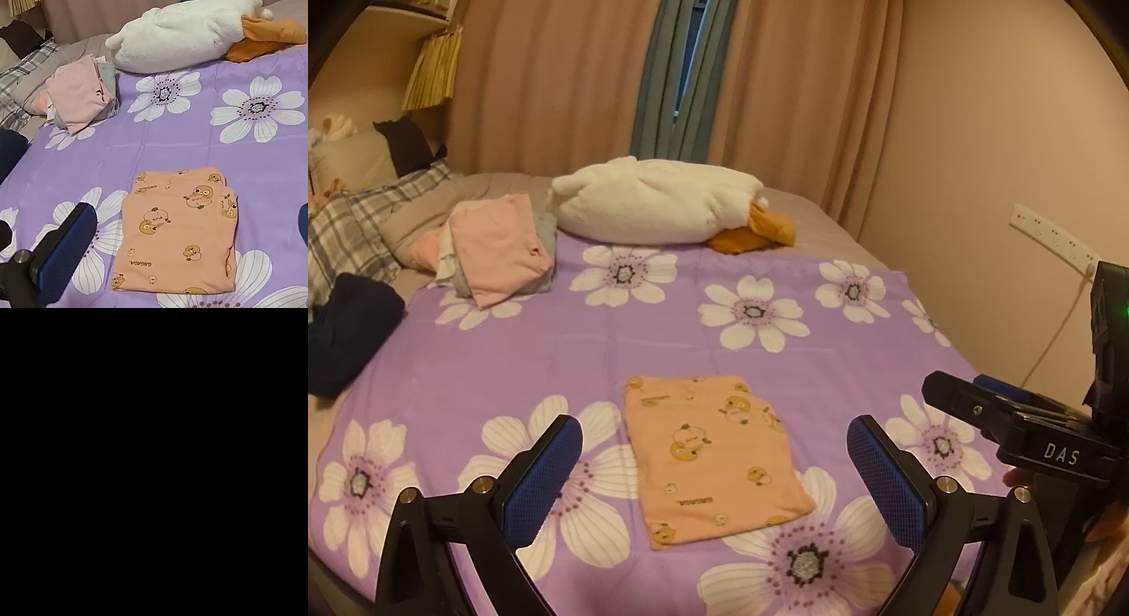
Tell me the distance from the viewpoint to the white plush duck at <191, 36>. Use mm. Roughly is fine.
=> Approximately 625 millimeters.
Depth of pixel <14, 154> minus depth of the small peach garment at <177, 231> (mm)? Roughly is fine.
=> About 409 millimeters.
Which is the far one, pixel <9, 211> or pixel <255, 211>?
=> It would be pixel <9, 211>.
Pixel <267, 35> — depth (mm)? Roughly is fine.
=> It's about 568 millimeters away.
